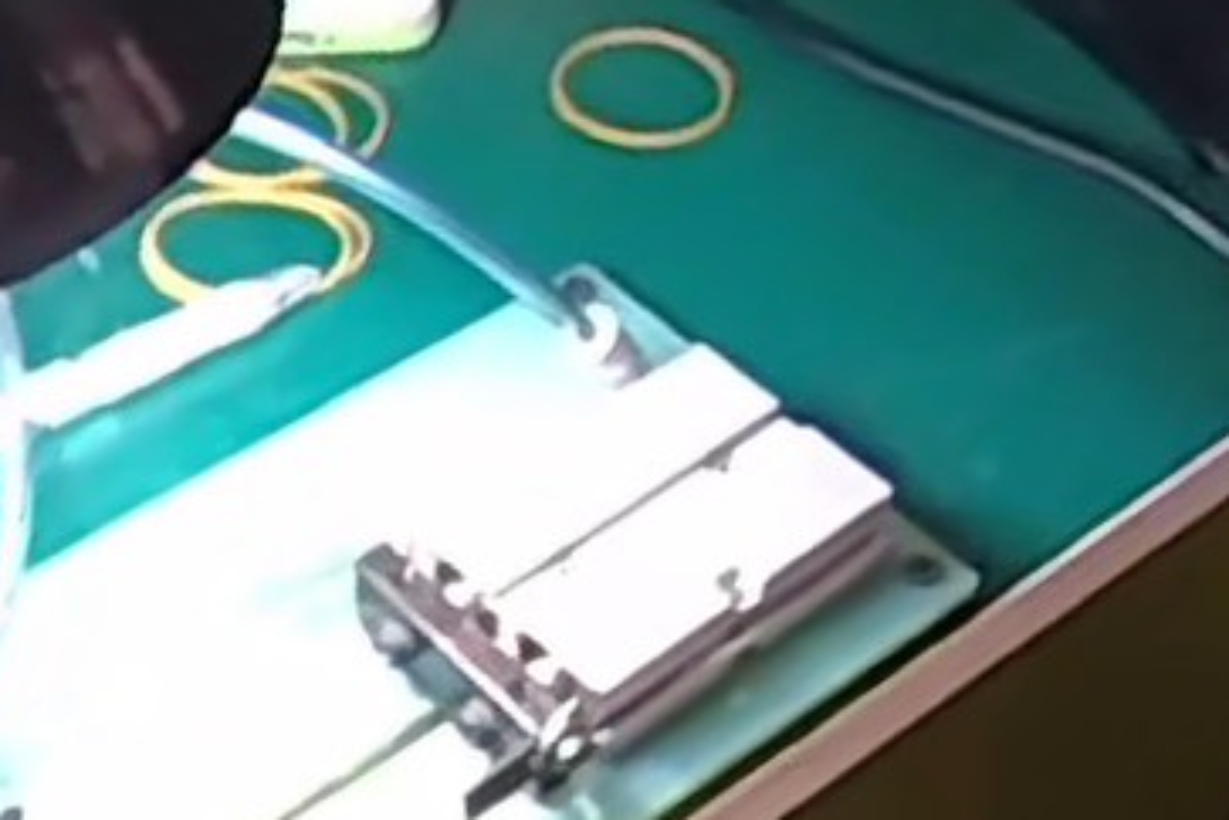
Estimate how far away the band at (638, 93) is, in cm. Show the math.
Opposite edges: (545, 86), (740, 86)
Physical size ≈ 4.7 cm
Apparent size = 740 - 545 = 195 px
Focal length ≈ 2440 px
Distance from the camera = focal length · physical size / apparent size = 2440 · 4.7 / 195 = 58.8 cm
